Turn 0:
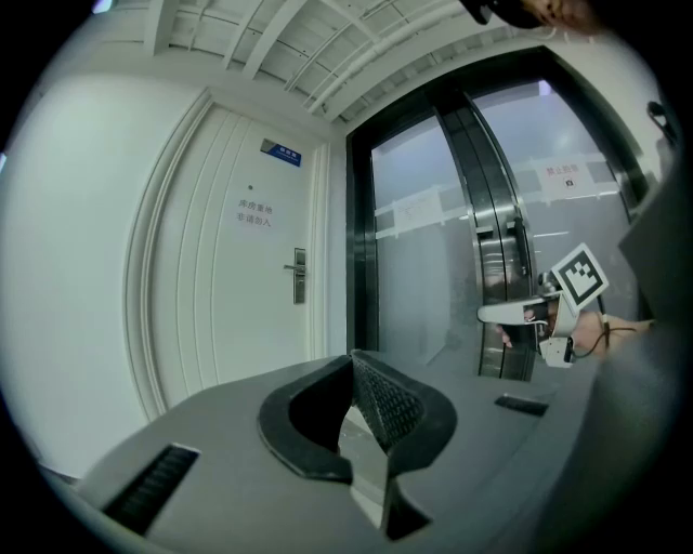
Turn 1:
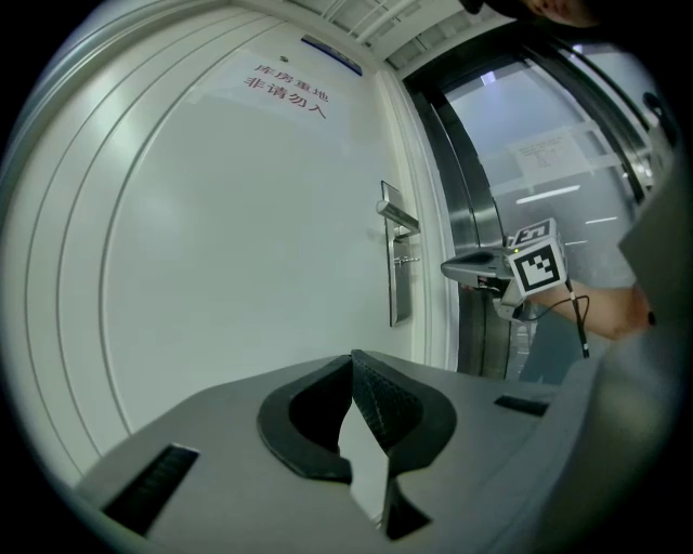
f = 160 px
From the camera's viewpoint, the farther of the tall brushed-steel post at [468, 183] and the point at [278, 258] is the tall brushed-steel post at [468, 183].
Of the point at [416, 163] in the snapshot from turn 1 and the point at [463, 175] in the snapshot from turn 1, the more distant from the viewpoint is the point at [463, 175] in the snapshot from turn 1.
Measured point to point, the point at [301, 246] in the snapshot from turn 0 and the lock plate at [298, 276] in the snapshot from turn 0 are one hundred ninety-five millimetres apart.
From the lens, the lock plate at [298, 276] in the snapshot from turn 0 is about nine hundred fifty-six millimetres away.
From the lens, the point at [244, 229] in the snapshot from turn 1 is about one hundred seventy-five millimetres away.
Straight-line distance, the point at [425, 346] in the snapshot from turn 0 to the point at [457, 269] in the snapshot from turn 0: four hundred seventy-six millimetres.
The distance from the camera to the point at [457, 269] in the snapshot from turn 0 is seven hundred sixty-four millimetres.
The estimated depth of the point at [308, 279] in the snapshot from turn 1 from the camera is two hundred twenty-two millimetres.
